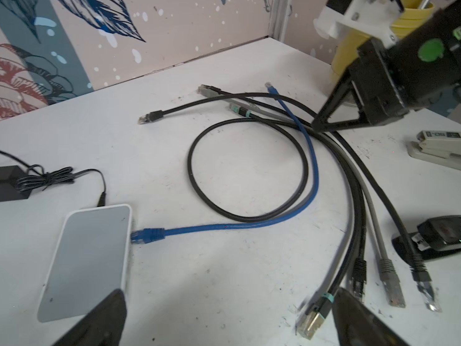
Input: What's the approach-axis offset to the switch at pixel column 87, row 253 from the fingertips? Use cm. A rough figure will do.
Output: About 9 centimeters.
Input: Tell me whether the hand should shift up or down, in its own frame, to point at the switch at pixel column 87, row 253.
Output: Down.
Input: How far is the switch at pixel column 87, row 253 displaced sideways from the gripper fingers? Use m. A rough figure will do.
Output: Left 0.14 meters.
